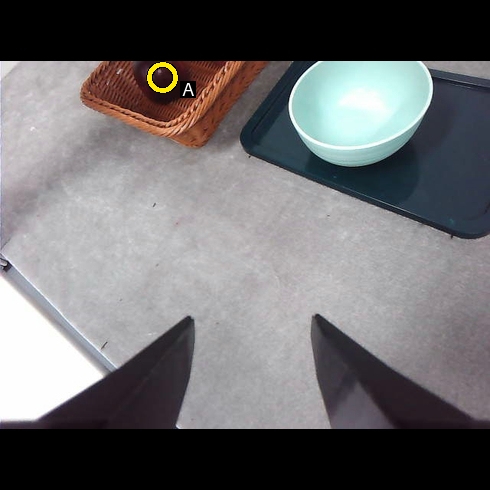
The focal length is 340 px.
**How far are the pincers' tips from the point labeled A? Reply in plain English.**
It measures 0.385 metres.

